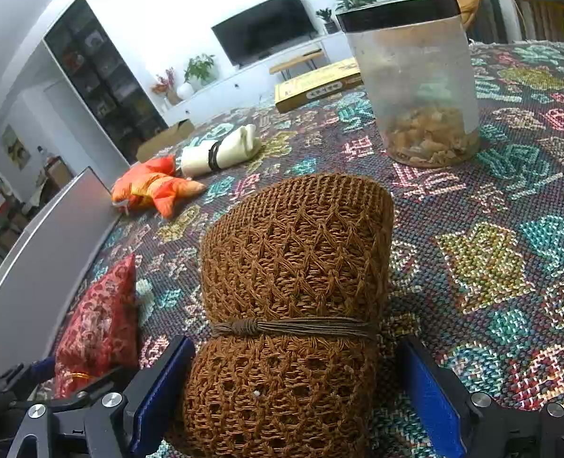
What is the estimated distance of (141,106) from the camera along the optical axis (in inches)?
108.69

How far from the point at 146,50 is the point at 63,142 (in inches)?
71.87

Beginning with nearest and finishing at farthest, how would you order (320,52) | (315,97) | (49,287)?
(49,287) → (315,97) → (320,52)

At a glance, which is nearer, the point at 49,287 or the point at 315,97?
the point at 49,287

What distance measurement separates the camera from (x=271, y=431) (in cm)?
6.6

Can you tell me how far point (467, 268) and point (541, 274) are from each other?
0.133 ft

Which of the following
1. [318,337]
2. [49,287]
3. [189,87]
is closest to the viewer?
[318,337]

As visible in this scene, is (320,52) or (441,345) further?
(320,52)

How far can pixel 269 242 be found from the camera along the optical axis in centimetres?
9.2

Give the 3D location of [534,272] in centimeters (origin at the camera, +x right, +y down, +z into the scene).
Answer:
(11.9, 1.7, 9.8)

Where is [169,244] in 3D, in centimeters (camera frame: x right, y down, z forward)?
(-10.8, 1.3, 26.5)

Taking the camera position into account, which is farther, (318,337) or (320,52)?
(320,52)

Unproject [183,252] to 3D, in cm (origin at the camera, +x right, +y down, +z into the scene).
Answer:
(-8.6, 2.0, 24.4)

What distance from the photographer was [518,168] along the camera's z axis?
14.5cm

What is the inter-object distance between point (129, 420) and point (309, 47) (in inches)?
109.57

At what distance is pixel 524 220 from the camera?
0.394 ft

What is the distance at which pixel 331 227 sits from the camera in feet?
0.290

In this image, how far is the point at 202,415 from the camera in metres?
0.073

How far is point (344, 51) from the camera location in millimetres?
2221

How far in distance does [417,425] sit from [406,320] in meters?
0.048

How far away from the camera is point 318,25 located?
2205 mm

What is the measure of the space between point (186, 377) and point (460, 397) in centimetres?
9.1

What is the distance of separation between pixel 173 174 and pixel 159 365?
34.3cm
